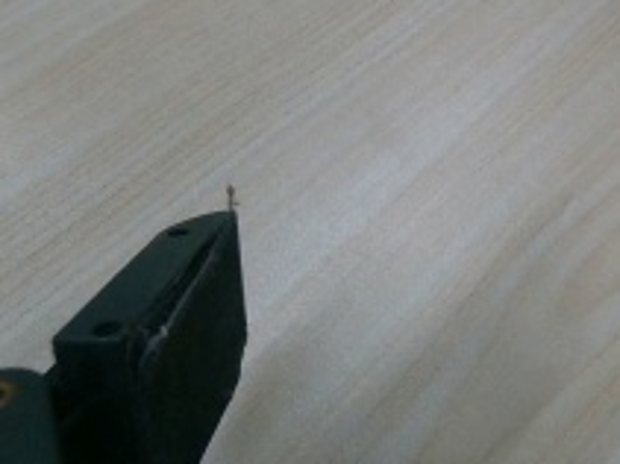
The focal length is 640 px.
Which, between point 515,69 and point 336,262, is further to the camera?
point 515,69

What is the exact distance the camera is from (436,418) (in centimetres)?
11.9

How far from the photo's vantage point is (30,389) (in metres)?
0.069

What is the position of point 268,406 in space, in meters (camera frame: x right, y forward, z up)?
(-0.007, 0.121, -0.032)

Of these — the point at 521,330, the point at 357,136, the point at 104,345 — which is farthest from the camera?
the point at 357,136

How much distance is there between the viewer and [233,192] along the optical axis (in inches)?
5.54

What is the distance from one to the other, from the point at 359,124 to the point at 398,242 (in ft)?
0.101

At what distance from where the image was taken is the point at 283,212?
138mm

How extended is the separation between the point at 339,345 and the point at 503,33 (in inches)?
3.61

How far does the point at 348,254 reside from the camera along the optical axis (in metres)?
0.134

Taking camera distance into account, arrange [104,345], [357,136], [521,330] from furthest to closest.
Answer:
1. [357,136]
2. [521,330]
3. [104,345]

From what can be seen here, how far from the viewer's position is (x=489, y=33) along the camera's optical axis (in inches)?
6.23

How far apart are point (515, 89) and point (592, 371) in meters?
0.070

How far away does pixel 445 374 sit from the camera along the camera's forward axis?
122 millimetres

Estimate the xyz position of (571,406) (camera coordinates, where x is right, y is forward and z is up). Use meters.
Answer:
(0.050, 0.118, -0.034)

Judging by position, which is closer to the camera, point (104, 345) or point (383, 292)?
point (104, 345)

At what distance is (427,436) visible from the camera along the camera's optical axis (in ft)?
0.385

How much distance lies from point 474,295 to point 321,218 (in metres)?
0.036

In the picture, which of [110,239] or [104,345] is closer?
[104,345]

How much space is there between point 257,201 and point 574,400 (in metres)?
0.076

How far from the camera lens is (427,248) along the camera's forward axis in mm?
133

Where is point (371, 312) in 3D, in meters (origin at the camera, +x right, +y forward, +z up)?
(0.013, 0.128, -0.016)
